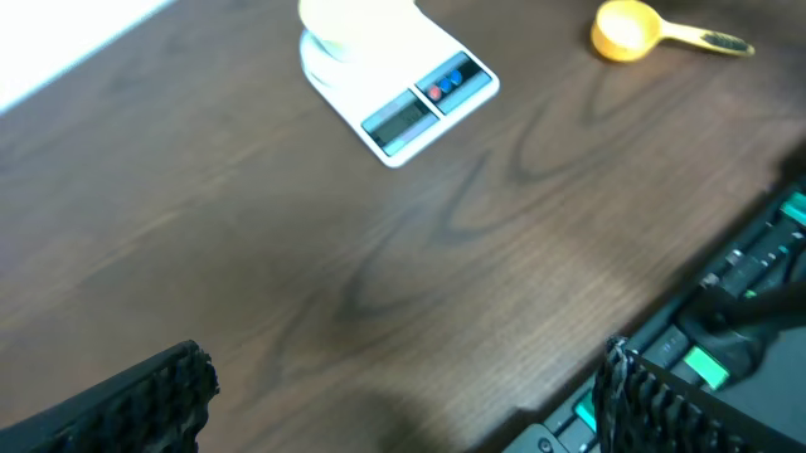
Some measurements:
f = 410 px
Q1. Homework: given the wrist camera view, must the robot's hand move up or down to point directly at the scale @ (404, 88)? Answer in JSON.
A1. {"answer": "up"}

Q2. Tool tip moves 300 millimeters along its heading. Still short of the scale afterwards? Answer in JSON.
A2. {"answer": true}

